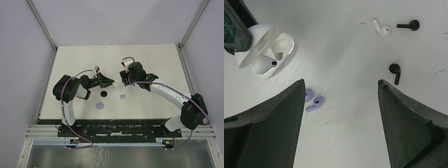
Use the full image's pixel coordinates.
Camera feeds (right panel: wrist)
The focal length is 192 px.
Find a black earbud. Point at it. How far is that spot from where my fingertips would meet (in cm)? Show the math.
Where the fingertips would meet: pixel (341, 83), depth ≈ 14.9 cm
Black earbud: pixel (408, 25), depth ≈ 27.8 cm
Ahead = object depth - fingertip depth = 27.8 - 14.9 = 12.9 cm
Right of the fingertips ≈ 9.6 cm
Down from the fingertips ≈ -7.0 cm
Straight-line distance = √(ahead² + right² + down²) = √(12.9² + 9.6² + (-7.0)²) = 17.5 cm
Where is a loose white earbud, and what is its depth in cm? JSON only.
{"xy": [382, 28], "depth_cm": 28.2}
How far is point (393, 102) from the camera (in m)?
0.106
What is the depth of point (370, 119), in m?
0.291
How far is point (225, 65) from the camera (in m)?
0.294
